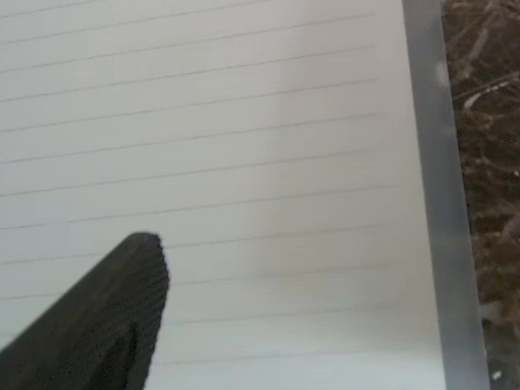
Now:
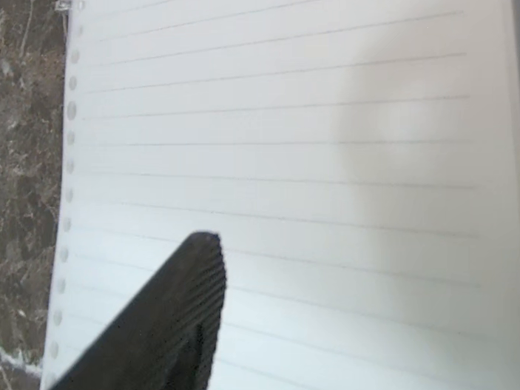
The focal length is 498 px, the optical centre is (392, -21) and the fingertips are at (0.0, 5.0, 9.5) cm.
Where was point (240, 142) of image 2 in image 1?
[133, 178]
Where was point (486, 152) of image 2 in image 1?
[394, 157]
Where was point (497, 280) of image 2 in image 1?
[404, 257]
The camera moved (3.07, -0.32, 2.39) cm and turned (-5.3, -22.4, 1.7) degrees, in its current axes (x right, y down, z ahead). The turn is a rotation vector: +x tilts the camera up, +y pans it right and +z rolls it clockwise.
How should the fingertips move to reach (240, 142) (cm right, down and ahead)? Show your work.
Match in image 1: (133, 178)
Lens distortion: small
Without the rotation = (133, 178) rotated by (5.3, 22.4, -1.7) degrees = (356, 112)
Parallax in x = 356 − 240 = 116 px
Pixels from centre = 356 − 392 = -36 px
Depth = (focal length × move right − pixels from centre × move ahead) / parallax = (498 × 3.07 − (-36) × 2.39) / 116 = (1528.86 − (-86.04)) / 116 = 1614.9 / 116 = 13.9 cm
Right of the camera ≈ -4.3 cm
Down from the camera ≈ 4.3 cm
Offset = (right, down, depth) − fingertips = (-4.3, 4.3, 13.9) − (0.0, 5.0, 9.5) = (-4.3, -0.7, 4.4) cm
Between the fingers? no
